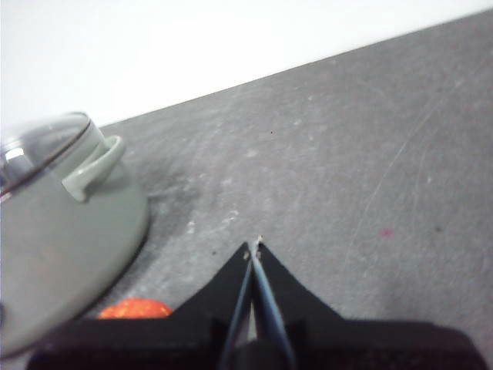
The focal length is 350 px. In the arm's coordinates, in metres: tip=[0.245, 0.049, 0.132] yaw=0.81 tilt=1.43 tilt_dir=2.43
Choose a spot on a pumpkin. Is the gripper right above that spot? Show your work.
Pumpkin: at (136, 309)
Spot straight below the gripper: below the picture
Error right in the picture: about -0.108 m
Error up in the picture: about 0.061 m
Picture right, in the arm's axes = (cos(yaw), sin(yaw)) = (cos(0.81), sin(0.81)) = (0.689, 0.724)
Picture up, in the arm's axes = (-sin(yaw), cos(yaw)) = (-0.724, 0.689)
Move = error right * picture right + error up * picture up = -0.108 * (0.689, 0.724) + 0.061 * (-0.724, 0.689) = (-0.119, -0.036) m
Goal = tip + move = (0.245, 0.049) + (-0.119, -0.036) = (0.126, 0.013) m
Length of the move = sqrt((-0.119)^2 + (-0.036)^2) = 0.124 m
Lined up (within 0.02 m)? 0.124 >= 0.02, so no
